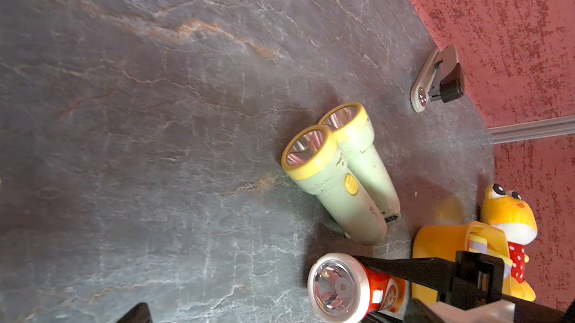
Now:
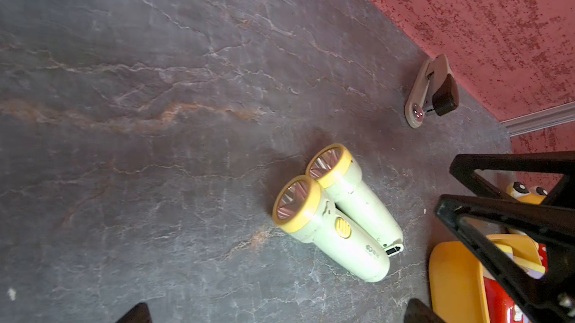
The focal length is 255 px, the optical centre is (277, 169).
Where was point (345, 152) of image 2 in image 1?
[362, 111]
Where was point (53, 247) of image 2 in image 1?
[47, 140]
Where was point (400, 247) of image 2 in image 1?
[397, 217]
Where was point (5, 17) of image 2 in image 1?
out of view
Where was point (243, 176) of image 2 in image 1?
[256, 116]
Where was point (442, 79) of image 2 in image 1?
[450, 68]
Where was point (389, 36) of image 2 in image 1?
[406, 15]
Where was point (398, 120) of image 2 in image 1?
[404, 100]
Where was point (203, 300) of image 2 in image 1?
[204, 233]
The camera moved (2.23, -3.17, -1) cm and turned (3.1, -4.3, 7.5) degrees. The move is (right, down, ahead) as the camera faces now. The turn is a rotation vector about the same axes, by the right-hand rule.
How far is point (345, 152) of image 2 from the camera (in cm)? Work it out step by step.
In image 1: (362, 111)
Lens distortion: small
Corrected for the turn = (362, 111) rotated by (-3.1, 4.3, -7.5) degrees = (375, 112)
Shift in y = 112 - 152 = -40 px
Pixels from centre = 112 - 169 = -57 px
Depth = (focal length * move down - pixels from centre * move ahead) / shift = (255 * (-3.17) - (-57) * (-1)) / (-40) = (-808.35 - 57) / (-40) = -865.35 / (-40) = 21.6 cm
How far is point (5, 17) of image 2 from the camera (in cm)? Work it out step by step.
In image 1: out of view, so can't triangulate
Estimated depth: about 14.4 cm
